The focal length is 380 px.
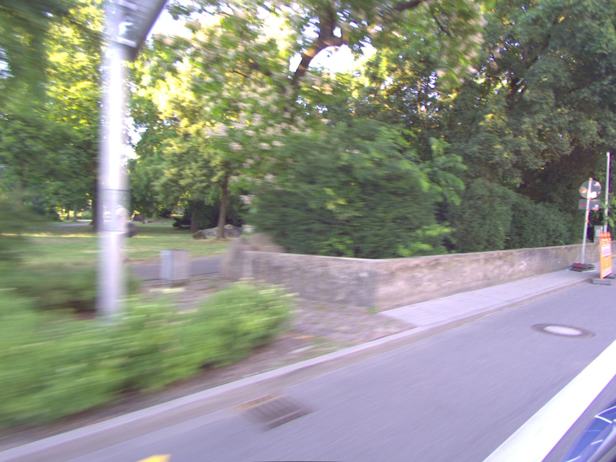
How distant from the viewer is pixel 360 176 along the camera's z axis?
747 centimetres

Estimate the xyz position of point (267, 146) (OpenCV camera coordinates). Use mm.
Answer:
(-1012, -2041, 9492)

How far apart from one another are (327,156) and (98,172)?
1082 inches

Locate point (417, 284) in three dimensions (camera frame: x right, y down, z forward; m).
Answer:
(1.95, 0.91, 6.84)

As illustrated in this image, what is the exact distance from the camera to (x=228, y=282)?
746cm

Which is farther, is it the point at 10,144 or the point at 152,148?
the point at 152,148

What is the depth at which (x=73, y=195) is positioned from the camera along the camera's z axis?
91.3 feet

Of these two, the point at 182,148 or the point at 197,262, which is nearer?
the point at 197,262

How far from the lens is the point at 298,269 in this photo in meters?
6.56

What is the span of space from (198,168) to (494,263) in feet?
49.9

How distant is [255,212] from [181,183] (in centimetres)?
1265

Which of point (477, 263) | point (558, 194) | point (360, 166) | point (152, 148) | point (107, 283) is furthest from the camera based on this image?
point (152, 148)

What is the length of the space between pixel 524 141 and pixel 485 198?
2060 mm

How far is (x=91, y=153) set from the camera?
30.1 m

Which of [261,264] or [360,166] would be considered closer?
[261,264]

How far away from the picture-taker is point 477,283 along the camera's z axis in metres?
8.40

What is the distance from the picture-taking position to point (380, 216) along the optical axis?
775 centimetres

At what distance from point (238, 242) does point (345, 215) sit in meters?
2.40

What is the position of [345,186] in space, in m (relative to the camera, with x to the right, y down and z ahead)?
(0.77, -0.89, 7.83)

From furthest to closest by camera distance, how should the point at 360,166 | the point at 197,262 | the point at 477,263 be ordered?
the point at 197,262 > the point at 477,263 > the point at 360,166

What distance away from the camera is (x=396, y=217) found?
8.00m

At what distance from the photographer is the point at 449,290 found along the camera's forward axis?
7574mm

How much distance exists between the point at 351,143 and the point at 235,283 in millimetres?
3802
